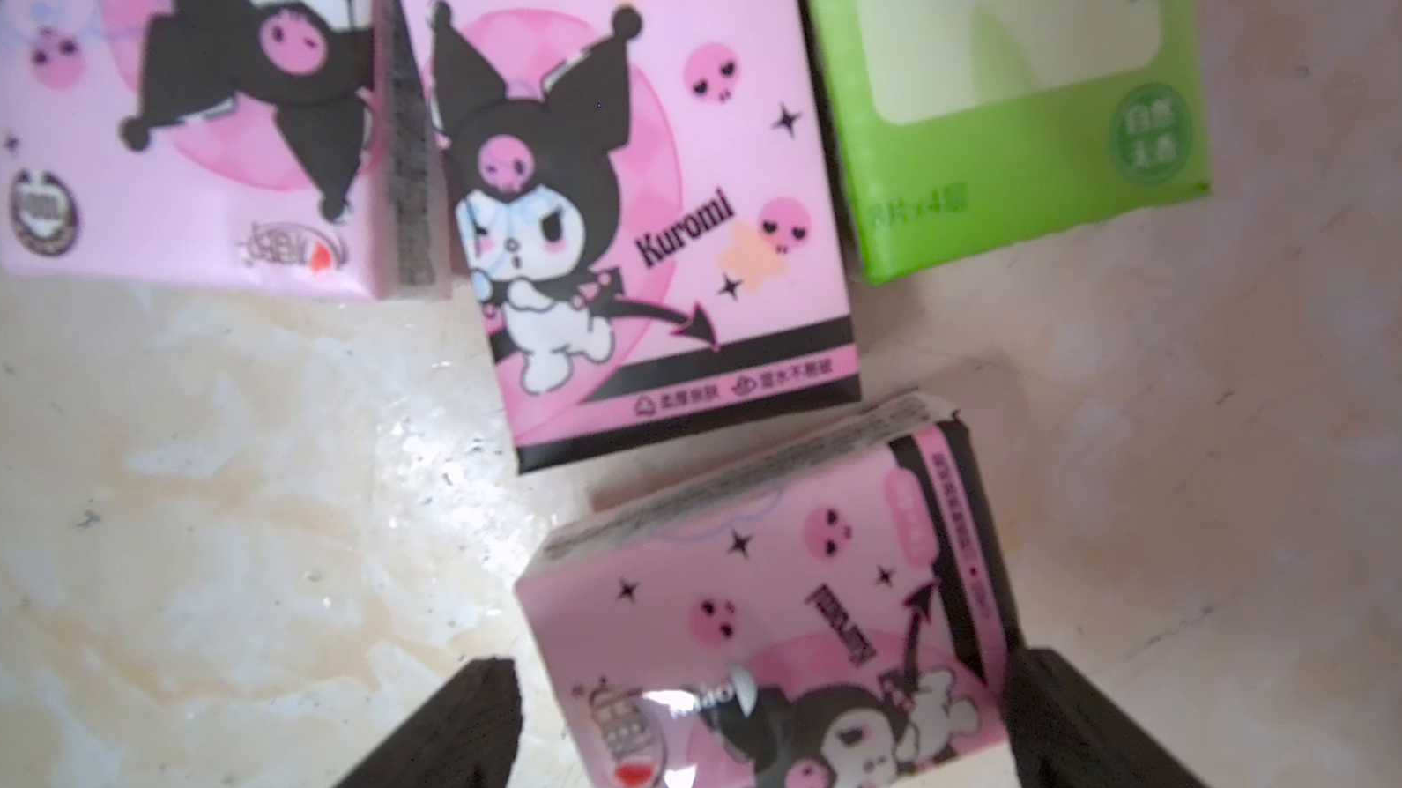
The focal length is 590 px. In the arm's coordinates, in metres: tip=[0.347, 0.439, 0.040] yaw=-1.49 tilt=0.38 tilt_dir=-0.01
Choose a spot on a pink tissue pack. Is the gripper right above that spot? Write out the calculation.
Pink tissue pack: pixel (775, 625)
Going straight down, the gripper lands at: (755, 705)
Offset right in the image ≈ 0.002 m
Offset up in the image ≈ 0.016 m
Image right, in the arm's axes = (cos(yaw), sin(yaw)) = (cos(-1.49), sin(-1.49)) = (0.081, -0.997)
Image up, in the arm's axes = (-sin(yaw), cos(yaw)) = (0.997, 0.081)
Move = offset right * image right + offset up * image up = 0.002 * (0.081, -0.997) + 0.016 * (0.997, 0.081) = (0.016, -0.001) m
New position = tip + move = (0.347, 0.439) + (0.016, -0.001) = (0.363, 0.438) m
Distance to move = sqrt(0.016^2 + (-0.001)^2) = 0.016 m
Lined up (within 0.02 m)? 0.016 < 0.02, so yes
